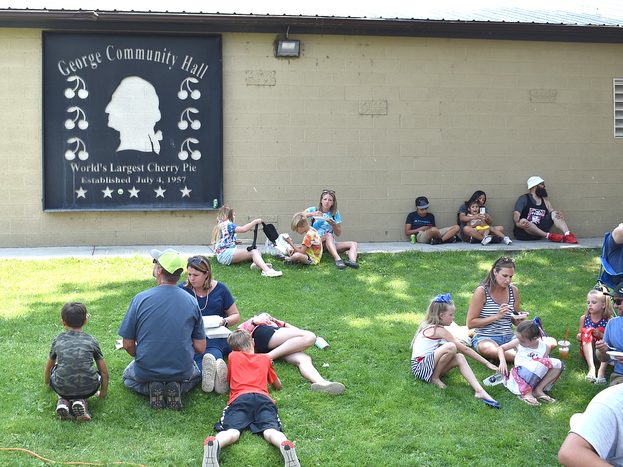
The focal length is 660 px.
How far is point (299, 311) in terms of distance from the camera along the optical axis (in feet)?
24.4

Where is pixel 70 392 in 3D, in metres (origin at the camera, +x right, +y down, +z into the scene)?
(-1.73, 1.14, 4.70)

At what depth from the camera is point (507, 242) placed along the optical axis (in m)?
11.1

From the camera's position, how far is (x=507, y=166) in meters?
12.1

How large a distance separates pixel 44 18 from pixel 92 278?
4625mm

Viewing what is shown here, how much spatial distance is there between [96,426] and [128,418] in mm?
244

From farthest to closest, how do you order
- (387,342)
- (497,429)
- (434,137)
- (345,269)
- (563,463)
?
1. (434,137)
2. (345,269)
3. (387,342)
4. (497,429)
5. (563,463)

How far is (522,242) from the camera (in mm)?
11550

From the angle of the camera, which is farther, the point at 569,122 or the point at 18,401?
the point at 569,122

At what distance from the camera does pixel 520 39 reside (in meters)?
12.1

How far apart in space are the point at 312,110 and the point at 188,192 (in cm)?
258

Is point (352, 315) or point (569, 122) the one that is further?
point (569, 122)

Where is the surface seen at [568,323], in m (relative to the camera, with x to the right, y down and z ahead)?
(2.88, 1.01, 7.34)

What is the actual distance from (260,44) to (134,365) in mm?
7594

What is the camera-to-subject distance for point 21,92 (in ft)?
35.1

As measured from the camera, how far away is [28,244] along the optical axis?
10826mm

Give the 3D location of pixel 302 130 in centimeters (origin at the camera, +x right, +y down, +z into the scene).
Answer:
(-15, -179, 1145)

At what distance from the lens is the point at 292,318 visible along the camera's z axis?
7157 millimetres

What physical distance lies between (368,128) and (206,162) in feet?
9.61

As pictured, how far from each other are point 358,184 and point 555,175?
12.4ft

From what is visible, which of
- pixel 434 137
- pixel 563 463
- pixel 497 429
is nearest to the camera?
pixel 563 463

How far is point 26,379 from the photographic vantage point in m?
5.35

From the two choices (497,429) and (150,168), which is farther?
(150,168)
